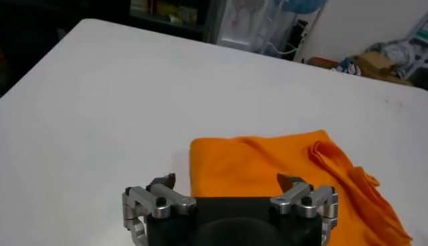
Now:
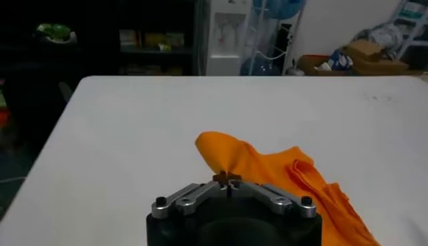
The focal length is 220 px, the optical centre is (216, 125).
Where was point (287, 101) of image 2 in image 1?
[299, 86]
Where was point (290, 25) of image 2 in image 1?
[306, 23]
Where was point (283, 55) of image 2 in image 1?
[294, 51]
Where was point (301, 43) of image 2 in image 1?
[313, 44]
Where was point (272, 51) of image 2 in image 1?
[284, 46]
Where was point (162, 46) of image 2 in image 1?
[173, 18]
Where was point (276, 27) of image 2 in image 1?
[292, 22]
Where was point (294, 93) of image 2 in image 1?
[307, 81]
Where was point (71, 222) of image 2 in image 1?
[43, 157]
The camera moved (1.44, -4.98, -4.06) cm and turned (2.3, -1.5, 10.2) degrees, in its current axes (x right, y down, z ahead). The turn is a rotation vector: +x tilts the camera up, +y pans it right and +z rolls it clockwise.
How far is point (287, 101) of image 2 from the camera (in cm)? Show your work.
Same point in image 1: (299, 86)
Lens distortion: small
With the camera's turn undone = (299, 86) rotated by (-2.3, 1.5, -10.2) degrees = (297, 80)
Shift in y = 80 - 101 = -21 px
Pixels from centre = 80 - 125 = -45 px
Depth = (focal length * move down - pixels from centre * move ahead) / shift = (220 * (-4.98) - (-45) * (-4.06)) / (-21) = (-1095.6 - 182.7) / (-21) = -1278.3 / (-21) = 60.9 cm
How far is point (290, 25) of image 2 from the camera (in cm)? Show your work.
Same point in image 1: (306, 23)
Lens distortion: small
With the camera's turn undone = (306, 23) rotated by (-2.3, 1.5, -10.2) degrees = (292, 18)
Shift in y = 18 - 25 = -7 px, too small to triangulate
Depth ≈ 195.9 cm
